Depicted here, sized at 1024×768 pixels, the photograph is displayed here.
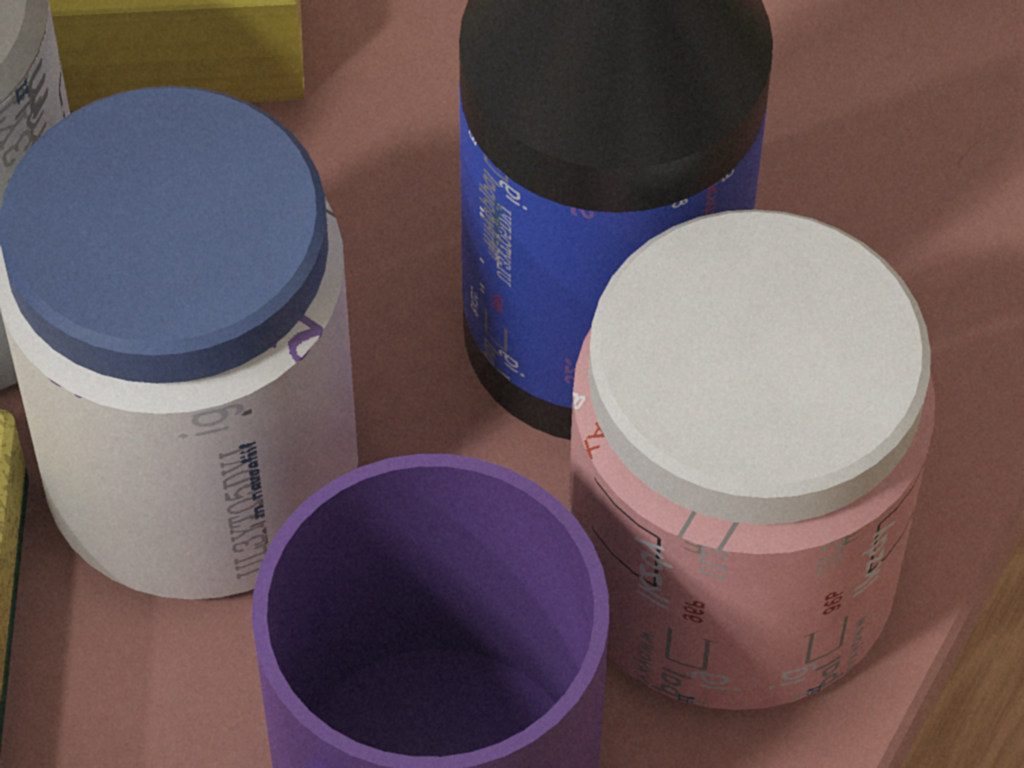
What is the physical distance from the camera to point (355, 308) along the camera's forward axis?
77.5 cm

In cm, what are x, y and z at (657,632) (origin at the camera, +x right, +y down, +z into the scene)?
(3.2, 5.4, 69.1)

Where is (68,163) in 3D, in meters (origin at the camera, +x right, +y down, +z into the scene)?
(-0.093, -0.046, 0.665)

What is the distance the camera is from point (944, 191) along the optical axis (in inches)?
31.29

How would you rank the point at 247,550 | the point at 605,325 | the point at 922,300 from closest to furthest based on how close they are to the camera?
the point at 605,325, the point at 247,550, the point at 922,300

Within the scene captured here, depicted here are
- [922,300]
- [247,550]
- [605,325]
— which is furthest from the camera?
[922,300]

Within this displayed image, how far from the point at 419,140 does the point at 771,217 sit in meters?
0.156

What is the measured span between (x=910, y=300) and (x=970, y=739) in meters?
0.892

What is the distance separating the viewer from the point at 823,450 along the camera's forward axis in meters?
0.640

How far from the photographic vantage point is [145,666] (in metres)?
0.724

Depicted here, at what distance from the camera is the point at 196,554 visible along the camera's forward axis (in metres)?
0.708

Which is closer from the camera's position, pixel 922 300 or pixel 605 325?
pixel 605 325

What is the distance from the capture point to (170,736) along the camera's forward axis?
715 millimetres

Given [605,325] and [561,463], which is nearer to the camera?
[605,325]

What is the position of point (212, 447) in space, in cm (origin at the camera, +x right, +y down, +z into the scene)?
(-6.3, 1.3, 67.1)

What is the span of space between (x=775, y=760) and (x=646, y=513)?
0.088 m

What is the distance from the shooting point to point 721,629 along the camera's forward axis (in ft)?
2.230

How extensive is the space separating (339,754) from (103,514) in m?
0.108

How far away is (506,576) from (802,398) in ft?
0.266

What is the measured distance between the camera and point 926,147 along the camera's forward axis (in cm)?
80.2

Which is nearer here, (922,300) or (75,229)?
(75,229)

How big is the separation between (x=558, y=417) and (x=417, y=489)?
3.76 inches

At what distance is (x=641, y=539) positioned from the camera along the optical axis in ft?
2.173
